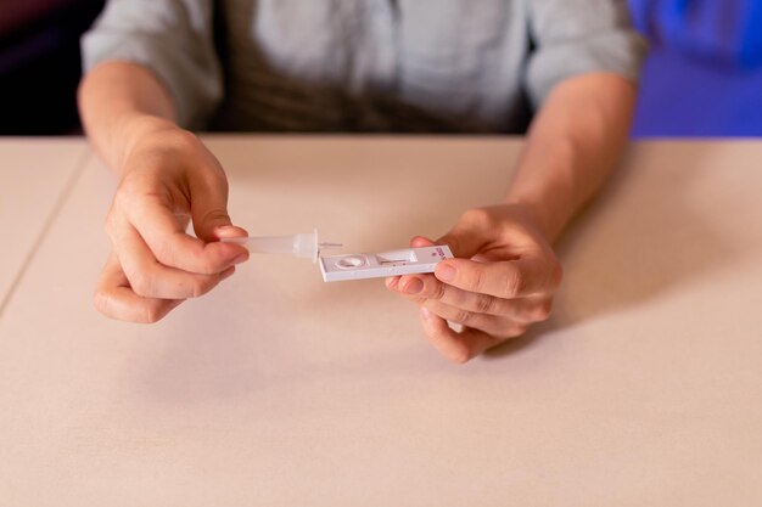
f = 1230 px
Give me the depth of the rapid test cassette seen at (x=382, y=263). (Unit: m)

Approx. 0.615 metres

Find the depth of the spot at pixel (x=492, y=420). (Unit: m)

Approx. 0.632 metres

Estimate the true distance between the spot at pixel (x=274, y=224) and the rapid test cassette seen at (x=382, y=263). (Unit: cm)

Approx. 17.0 centimetres

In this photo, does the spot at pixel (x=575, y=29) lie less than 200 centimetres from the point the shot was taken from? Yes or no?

Yes

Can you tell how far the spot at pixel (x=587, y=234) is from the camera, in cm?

Approx. 76.9 centimetres

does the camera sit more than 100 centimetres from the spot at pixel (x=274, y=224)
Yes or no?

No

